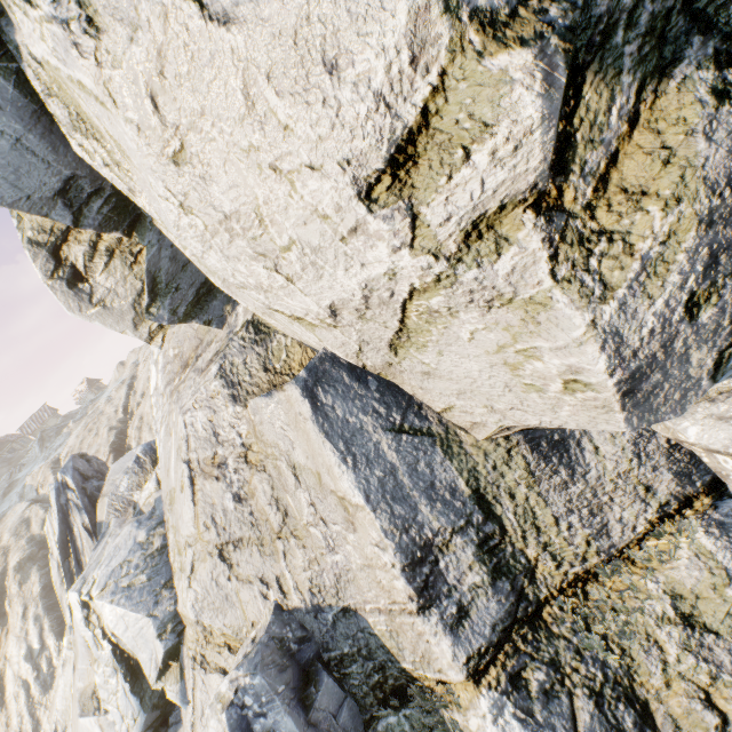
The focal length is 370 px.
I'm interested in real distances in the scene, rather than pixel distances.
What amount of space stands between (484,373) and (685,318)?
6.37 feet

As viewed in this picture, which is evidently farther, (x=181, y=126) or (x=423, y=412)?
(x=423, y=412)

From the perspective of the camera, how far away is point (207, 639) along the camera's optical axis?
29.5 ft

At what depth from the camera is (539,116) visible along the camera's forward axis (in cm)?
209

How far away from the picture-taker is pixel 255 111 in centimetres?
330

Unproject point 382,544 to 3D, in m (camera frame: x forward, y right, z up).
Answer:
(5.75, 0.26, -2.81)

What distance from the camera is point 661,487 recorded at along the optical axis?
4.80 m

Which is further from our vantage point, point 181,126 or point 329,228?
point 181,126

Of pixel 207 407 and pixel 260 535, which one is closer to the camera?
pixel 260 535

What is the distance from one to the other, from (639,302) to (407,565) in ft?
15.6

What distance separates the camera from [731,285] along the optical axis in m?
2.86

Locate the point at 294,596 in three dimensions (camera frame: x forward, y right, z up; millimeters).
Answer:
(7391, -1443, -4654)

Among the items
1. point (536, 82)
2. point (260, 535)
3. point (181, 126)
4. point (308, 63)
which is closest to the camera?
point (536, 82)

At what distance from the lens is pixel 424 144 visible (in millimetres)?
2791

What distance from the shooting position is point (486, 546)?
554 cm

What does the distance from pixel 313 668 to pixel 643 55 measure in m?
9.35

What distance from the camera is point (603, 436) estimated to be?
5.09m

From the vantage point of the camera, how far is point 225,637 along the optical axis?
28.0 ft

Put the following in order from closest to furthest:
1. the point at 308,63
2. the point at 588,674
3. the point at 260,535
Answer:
the point at 308,63 → the point at 588,674 → the point at 260,535

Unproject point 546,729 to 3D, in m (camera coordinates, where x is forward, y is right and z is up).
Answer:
(4.94, 2.43, -4.90)

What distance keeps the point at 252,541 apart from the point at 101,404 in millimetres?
45819

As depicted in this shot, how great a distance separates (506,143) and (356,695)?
8.65 metres

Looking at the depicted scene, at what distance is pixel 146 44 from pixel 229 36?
129cm
